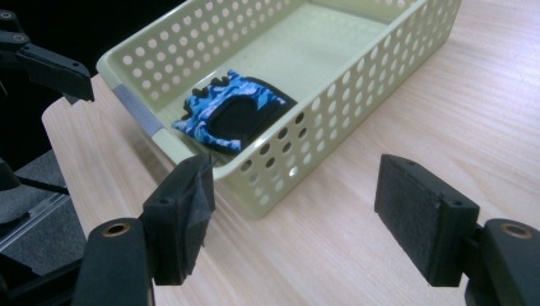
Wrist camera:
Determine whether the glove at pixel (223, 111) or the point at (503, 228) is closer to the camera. point at (503, 228)
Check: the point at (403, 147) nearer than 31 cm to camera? yes
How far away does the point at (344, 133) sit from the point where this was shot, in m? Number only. 0.230
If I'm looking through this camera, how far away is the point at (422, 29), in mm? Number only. 222
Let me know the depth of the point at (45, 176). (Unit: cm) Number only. 130.6
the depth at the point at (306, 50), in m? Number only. 0.326
